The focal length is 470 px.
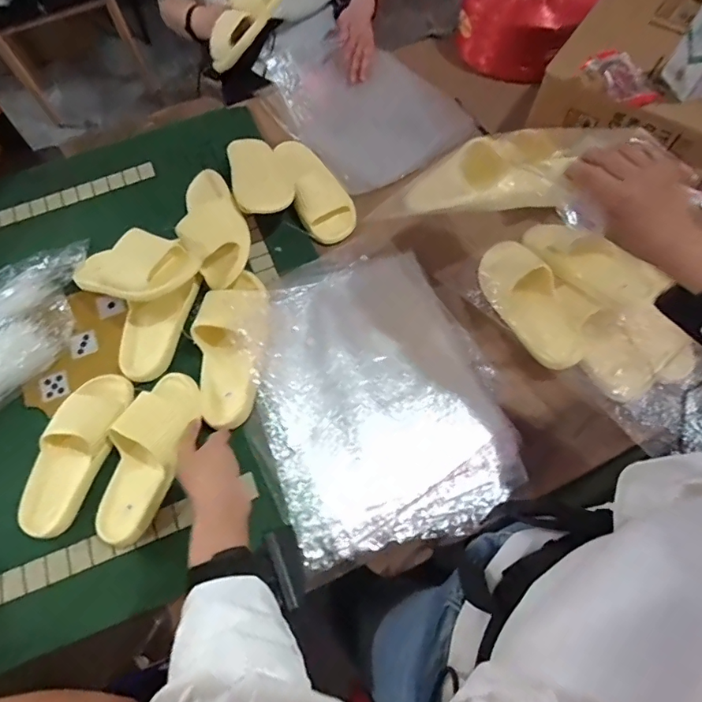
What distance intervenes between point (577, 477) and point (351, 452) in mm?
347

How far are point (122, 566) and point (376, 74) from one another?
38.09 inches

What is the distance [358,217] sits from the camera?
0.887m

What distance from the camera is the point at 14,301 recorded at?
75.3 cm

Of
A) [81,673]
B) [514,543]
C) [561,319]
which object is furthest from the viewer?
[561,319]

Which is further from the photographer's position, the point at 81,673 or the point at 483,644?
the point at 81,673

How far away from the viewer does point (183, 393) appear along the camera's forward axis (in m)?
0.704

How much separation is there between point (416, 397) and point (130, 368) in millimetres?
449

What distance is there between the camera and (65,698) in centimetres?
52.5

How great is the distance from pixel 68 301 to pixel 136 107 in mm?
1456

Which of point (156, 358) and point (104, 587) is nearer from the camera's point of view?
point (104, 587)

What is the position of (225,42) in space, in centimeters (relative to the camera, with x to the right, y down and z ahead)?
(-23.2, -56.8, 86.7)

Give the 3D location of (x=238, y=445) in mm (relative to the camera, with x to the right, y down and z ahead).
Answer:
(-166, 139, 694)

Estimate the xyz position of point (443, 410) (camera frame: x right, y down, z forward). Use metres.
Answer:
(0.140, 0.090, 0.711)

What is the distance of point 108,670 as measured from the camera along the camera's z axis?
603mm

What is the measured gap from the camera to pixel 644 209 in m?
0.448

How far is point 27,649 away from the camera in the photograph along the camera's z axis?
611 millimetres

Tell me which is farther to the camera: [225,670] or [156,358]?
[156,358]

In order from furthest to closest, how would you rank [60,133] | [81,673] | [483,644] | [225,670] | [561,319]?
[60,133], [561,319], [81,673], [483,644], [225,670]

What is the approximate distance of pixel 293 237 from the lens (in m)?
0.823

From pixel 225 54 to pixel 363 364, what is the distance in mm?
645

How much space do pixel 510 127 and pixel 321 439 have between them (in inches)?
33.78

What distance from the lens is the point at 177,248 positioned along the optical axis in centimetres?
73.4
